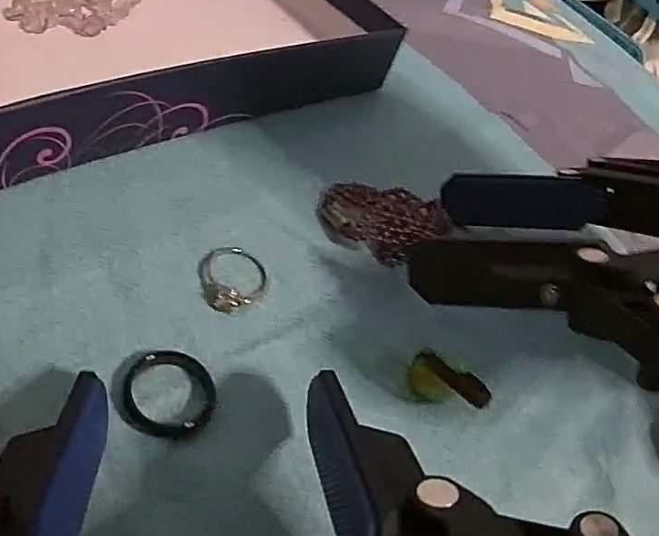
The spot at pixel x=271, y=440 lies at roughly 13.1 centimeters from the camera.
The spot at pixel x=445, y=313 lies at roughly 17.5 centimeters from the camera.
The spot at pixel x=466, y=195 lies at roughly 19.6 centimeters from the camera.
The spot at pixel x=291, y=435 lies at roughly 13.3 centimeters from the camera.
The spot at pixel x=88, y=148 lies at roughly 15.5 centimeters from the camera.
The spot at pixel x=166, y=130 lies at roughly 17.3 centimeters from the camera.
